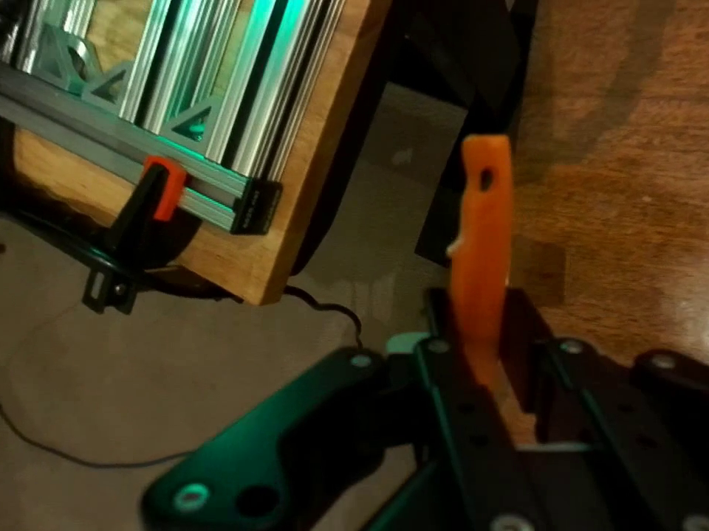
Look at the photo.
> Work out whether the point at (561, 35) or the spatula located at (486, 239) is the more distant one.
point at (561, 35)
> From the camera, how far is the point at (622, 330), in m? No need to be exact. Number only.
0.28
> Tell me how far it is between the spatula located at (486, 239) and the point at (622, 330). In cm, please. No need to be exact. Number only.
17
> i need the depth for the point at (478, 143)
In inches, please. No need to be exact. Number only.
6
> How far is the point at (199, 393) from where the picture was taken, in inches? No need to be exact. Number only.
54
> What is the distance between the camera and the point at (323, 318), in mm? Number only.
1205
